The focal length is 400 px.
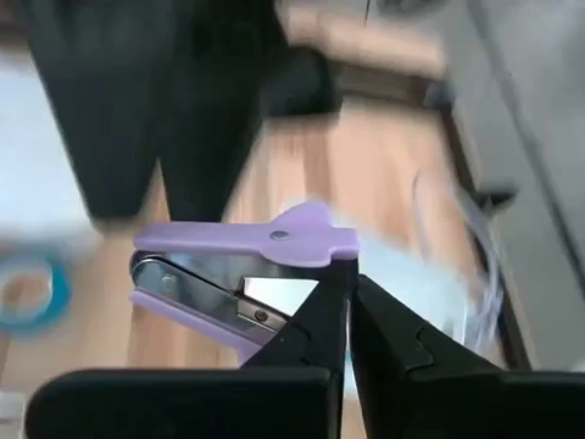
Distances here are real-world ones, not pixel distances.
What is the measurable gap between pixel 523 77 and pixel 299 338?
3022 millimetres

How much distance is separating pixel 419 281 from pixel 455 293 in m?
0.040

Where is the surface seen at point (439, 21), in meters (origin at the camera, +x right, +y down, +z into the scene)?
(0.959, -1.291, 2.527)

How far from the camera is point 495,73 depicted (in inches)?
95.80

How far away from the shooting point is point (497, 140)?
2129 millimetres

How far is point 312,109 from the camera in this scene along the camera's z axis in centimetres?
19.0

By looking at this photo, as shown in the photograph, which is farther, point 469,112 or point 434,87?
point 469,112

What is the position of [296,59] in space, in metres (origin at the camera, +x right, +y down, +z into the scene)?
(0.002, -0.055, 0.136)

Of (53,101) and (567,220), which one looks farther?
(567,220)

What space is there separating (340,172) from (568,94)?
287.5cm

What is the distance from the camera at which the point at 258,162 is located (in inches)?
18.40

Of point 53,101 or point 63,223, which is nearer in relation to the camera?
point 53,101

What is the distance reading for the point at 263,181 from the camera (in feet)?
1.505

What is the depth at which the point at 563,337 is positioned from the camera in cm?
163.3

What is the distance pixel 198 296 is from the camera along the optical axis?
0.099 m

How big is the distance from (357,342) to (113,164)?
0.215ft

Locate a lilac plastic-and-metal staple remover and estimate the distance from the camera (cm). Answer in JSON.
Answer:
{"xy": [243, 278], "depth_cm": 9.6}

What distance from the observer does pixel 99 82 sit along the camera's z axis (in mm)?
85
